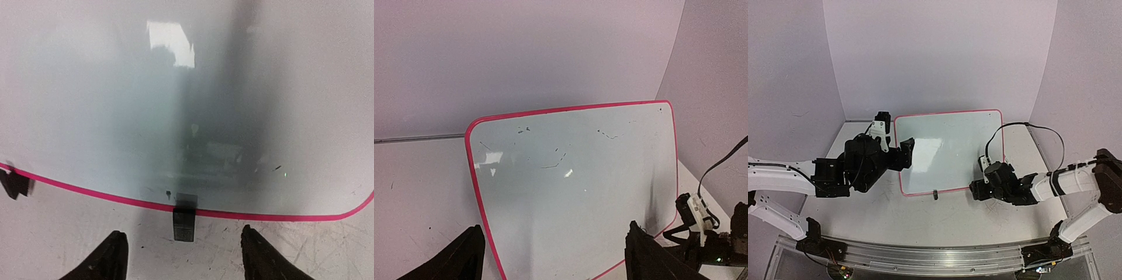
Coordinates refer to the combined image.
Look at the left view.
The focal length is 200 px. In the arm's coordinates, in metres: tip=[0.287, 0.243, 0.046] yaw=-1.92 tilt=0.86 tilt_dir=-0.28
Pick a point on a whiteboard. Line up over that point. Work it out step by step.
Whiteboard: pixel (117, 105)
Where the gripper would land: (190, 235)
Offset right in the picture: about -0.033 m
Offset up in the picture: about 0.066 m
Picture right, in the arm's axes = (cos(yaw), sin(yaw)) = (cos(-1.92), sin(-1.92)) = (-0.342, -0.940)
Picture up, in the arm's axes = (-sin(yaw), cos(yaw)) = (0.940, -0.342)
Move = offset right * picture right + offset up * picture up = -0.033 * (-0.342, -0.940) + 0.066 * (0.940, -0.342) = (0.073, 0.008) m
Target = tip + move = (0.287, 0.243) + (0.073, 0.008) = (0.360, 0.251) m
Length of the move = sqrt(0.073^2 + 0.008^2) = 0.073 m
Lined up before the move (within 0.02 m)? 0.073 >= 0.02, so no
